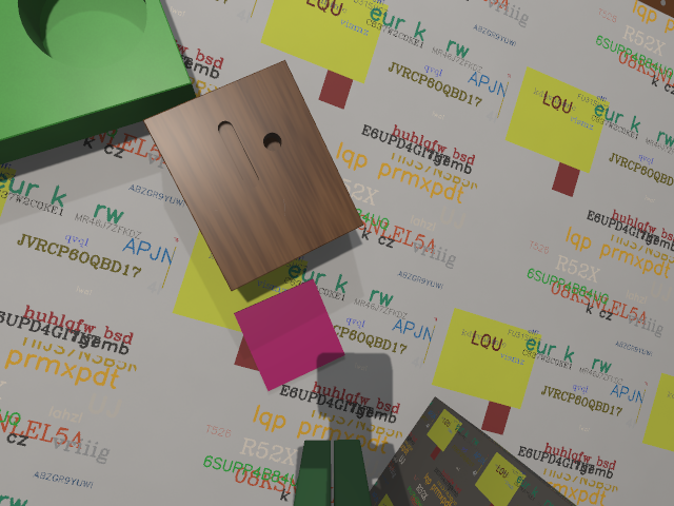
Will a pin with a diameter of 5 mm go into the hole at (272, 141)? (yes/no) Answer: yes
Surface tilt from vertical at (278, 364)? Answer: 90 degrees
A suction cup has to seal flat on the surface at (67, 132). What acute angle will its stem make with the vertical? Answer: 90 degrees
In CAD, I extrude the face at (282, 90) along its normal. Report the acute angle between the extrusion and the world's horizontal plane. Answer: 90 degrees
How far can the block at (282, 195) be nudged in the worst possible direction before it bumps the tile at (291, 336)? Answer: 14 mm
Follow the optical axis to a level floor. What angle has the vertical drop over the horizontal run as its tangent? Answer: 79 degrees
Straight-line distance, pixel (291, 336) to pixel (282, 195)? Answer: 83 mm
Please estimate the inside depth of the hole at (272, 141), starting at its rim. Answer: 11 mm
